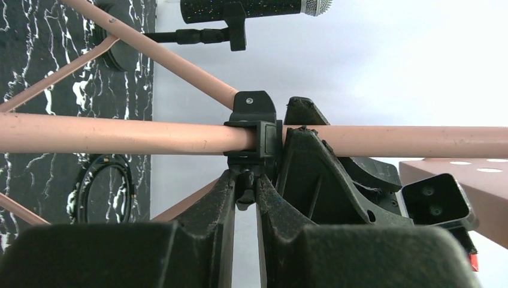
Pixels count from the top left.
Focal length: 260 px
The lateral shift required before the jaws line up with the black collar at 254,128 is 0.5 cm right.
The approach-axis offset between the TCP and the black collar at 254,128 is 1.0 cm.
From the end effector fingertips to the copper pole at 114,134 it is 7.3 cm.
